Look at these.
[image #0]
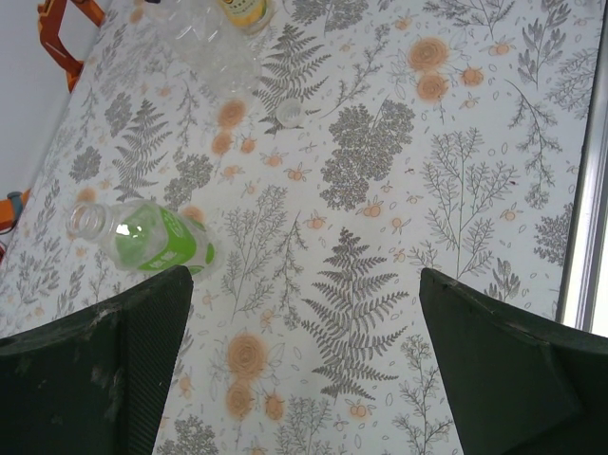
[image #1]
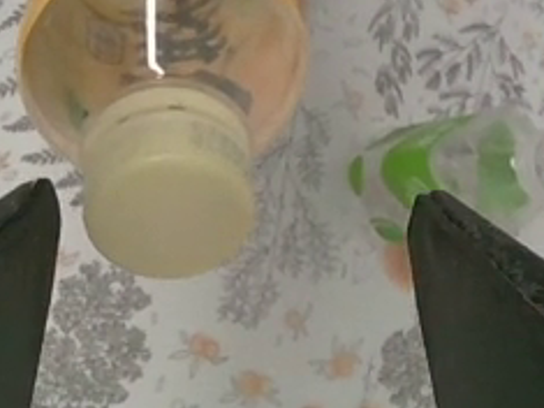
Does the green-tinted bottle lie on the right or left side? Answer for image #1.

right

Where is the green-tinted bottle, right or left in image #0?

left

